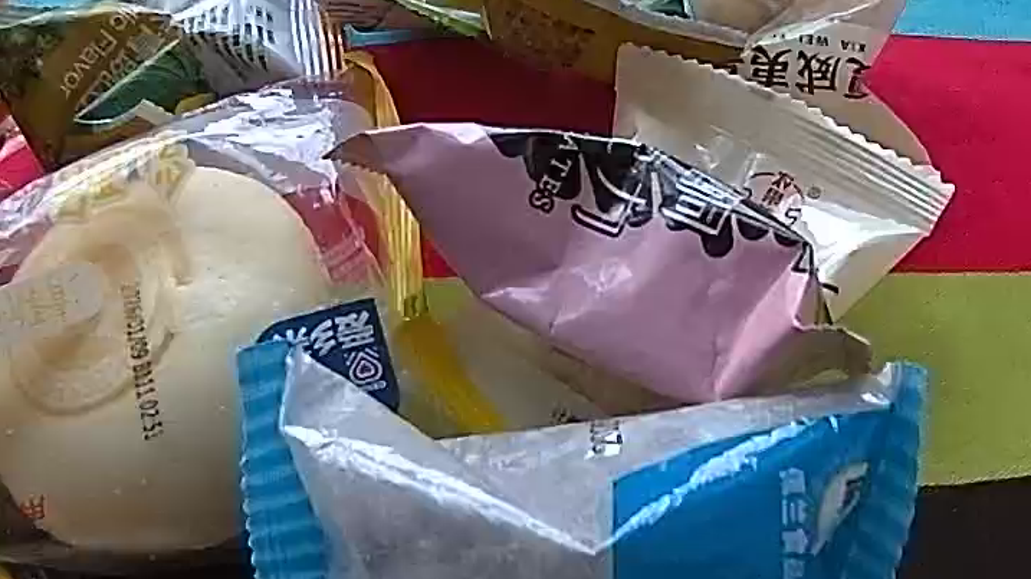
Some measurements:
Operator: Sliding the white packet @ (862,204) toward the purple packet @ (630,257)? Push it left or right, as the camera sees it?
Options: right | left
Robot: left
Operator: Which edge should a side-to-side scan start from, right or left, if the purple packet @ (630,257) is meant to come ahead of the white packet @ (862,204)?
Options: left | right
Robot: left
